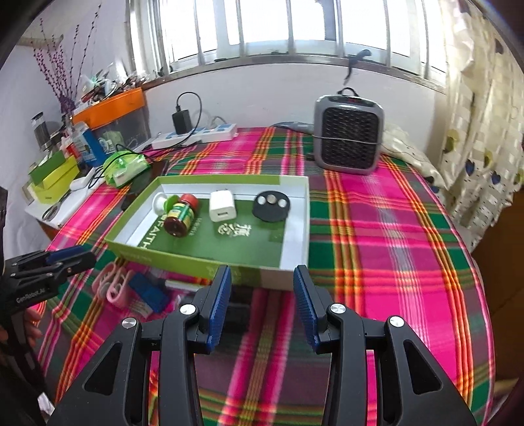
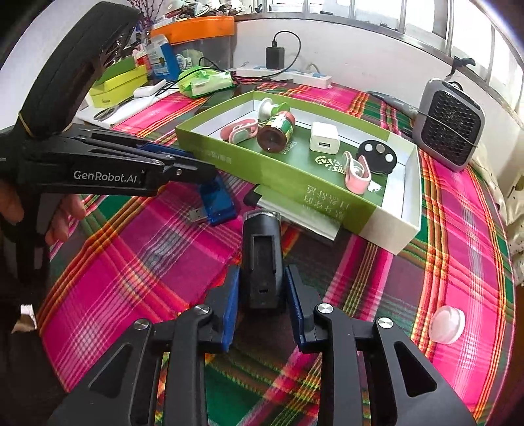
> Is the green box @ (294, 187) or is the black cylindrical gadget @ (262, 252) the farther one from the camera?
green box
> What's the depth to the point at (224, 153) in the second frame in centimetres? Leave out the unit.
16.7
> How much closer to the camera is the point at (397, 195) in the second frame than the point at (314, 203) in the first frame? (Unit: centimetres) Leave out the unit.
10.2
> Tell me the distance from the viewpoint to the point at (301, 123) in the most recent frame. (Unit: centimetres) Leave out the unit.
25.0
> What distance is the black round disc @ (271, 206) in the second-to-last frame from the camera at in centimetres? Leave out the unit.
24.5
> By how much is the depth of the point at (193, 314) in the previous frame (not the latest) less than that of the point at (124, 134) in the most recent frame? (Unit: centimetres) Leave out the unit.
6.0
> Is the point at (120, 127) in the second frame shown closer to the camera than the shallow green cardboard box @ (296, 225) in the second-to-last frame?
no
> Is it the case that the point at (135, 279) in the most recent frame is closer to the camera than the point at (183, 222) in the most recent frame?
yes
